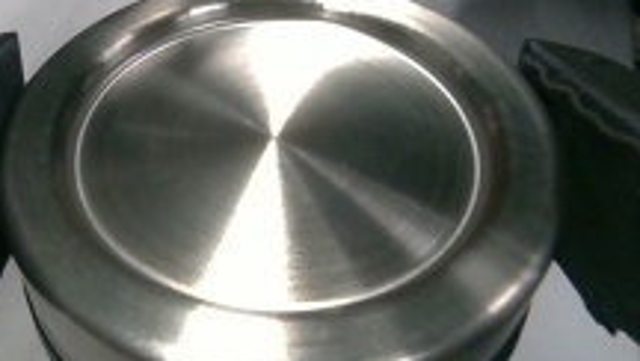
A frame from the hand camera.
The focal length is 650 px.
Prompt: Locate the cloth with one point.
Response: I can't find the cloth in this picture.

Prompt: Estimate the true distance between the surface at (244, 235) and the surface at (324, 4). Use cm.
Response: They're about 4.7 cm apart.

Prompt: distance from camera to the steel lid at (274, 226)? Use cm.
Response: It's roughly 8.4 cm from the lens.

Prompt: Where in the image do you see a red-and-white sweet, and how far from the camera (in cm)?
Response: No red-and-white sweet in view, so I can't say.

